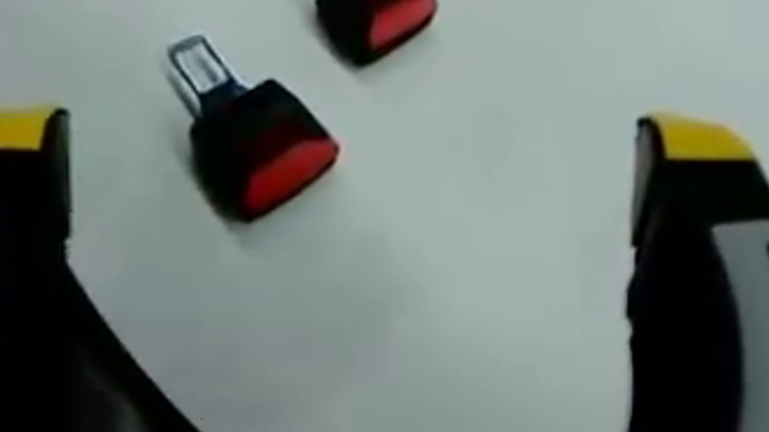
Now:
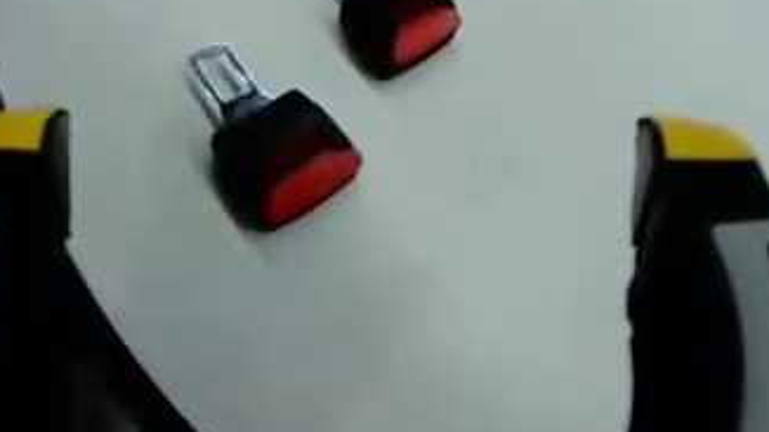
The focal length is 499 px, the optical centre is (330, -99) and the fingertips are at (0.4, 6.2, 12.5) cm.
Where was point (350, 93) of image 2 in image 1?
[327, 80]
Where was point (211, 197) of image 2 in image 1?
[192, 188]
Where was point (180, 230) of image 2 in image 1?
[163, 222]
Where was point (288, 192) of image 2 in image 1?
[267, 181]
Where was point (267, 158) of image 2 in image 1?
[245, 148]
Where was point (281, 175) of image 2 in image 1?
[259, 165]
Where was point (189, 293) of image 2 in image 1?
[175, 284]
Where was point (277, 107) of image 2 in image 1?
[253, 96]
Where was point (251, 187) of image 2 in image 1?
[230, 178]
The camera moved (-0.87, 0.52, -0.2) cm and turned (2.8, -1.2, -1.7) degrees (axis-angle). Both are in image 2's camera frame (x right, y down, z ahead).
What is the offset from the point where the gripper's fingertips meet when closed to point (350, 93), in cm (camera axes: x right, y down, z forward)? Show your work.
Same point in image 1: (327, 80)
Lens distortion: too large to triangulate
Estimated depth ≈ 22.9 cm
Right of the camera ≈ 1.0 cm
Down from the camera ≈ 9.3 cm
Offset = (right, down, depth) - fingertips = (1.0, 9.3, 22.9) - (0.4, 6.2, 12.5) = (0.6, 3.1, 10.4) cm
Would the fingertips close on that exact spot? no
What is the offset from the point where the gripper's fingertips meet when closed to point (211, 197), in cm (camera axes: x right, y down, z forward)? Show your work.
Same point in image 1: (192, 188)
Lens distortion: too large to triangulate
Estimated depth ≈ 18.0 cm
Right of the camera ≈ -5.0 cm
Down from the camera ≈ 12.5 cm
Offset = (right, down, depth) - fingertips = (-5.0, 12.5, 18.0) - (0.4, 6.2, 12.5) = (-5.4, 6.3, 5.5) cm
Would the fingertips close on that exact spot? no
